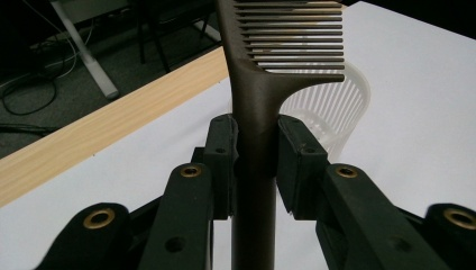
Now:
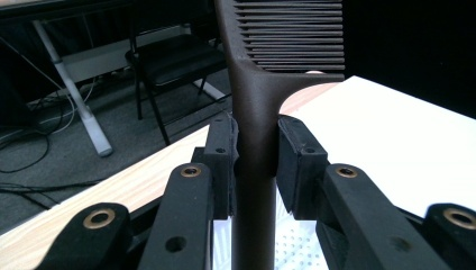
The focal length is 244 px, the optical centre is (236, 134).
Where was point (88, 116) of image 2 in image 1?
[90, 60]
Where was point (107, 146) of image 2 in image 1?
[113, 89]
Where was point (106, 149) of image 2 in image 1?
[112, 91]
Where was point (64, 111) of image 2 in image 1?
[65, 56]
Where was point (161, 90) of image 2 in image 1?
[164, 29]
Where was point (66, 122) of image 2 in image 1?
[69, 66]
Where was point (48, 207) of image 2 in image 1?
hidden
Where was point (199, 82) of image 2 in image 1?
[200, 25]
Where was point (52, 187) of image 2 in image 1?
hidden
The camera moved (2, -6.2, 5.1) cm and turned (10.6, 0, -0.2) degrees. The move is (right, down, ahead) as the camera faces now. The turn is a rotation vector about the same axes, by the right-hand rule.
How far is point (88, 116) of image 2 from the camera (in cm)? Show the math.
In image 1: (90, 60)
Lens distortion: small
With the camera's turn undone = (90, 60) rotated by (-10.6, 0, 0.2) degrees = (96, 107)
Shift in y = 107 - 116 = -9 px, too small to triangulate
Depth by eye ≈ 142.0 cm
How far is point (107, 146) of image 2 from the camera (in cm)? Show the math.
In image 1: (113, 89)
Lens distortion: small
With the camera's turn undone = (113, 89) rotated by (-10.6, 0, 0.2) degrees = (115, 134)
Shift in y = 134 - 146 = -12 px
Pixels from centre = 134 - 134 = 0 px
Depth = (focal length * move down - pixels from centre * move ahead) / shift = (244 * (-6.2) - 0 * 5.1) / (-12) = (-1512.8 - 0) / (-12) = -1512.8 / (-12) = 126.1 cm
